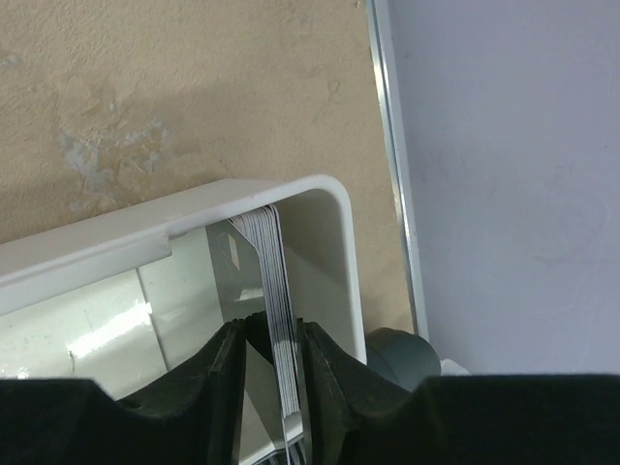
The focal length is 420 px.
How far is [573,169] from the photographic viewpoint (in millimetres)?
231

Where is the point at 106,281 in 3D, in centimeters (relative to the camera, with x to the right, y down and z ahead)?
(-8.1, 1.9, 16.1)

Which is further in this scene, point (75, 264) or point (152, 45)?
point (152, 45)

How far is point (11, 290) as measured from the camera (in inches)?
3.61

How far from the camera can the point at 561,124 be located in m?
0.226

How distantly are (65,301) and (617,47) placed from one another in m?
0.255

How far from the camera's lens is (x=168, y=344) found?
0.597 feet

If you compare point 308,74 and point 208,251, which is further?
point 308,74

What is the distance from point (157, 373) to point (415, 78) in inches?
9.02

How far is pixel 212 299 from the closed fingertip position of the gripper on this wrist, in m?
0.054

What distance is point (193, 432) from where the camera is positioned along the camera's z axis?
0.059 meters

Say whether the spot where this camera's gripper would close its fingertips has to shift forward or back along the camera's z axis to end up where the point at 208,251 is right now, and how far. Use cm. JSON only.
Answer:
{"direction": "forward", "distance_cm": 3.6}

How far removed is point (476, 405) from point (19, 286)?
100mm

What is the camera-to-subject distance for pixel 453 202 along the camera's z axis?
0.296 m

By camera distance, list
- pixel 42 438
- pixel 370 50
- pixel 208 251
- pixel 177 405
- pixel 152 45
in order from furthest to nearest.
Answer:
pixel 370 50, pixel 208 251, pixel 152 45, pixel 177 405, pixel 42 438

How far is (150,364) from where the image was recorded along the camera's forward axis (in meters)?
0.180

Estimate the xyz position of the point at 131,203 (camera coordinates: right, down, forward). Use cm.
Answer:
(-7.3, -1.2, 16.6)

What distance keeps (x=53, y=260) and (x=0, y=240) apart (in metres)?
0.061

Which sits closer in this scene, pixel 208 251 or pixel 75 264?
pixel 75 264

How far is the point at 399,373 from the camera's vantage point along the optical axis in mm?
221

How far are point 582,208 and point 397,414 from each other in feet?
0.782

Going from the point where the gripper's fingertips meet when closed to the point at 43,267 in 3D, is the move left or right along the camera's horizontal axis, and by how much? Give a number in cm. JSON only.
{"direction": "left", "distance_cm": 5.2}

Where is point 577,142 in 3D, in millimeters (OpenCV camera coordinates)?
(136, -46, 224)

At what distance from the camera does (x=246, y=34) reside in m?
0.182

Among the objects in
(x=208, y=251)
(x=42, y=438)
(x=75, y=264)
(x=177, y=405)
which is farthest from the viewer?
(x=208, y=251)

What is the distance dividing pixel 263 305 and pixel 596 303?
0.692 feet

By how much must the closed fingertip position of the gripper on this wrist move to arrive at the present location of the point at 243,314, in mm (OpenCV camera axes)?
(-12, -6, 16)
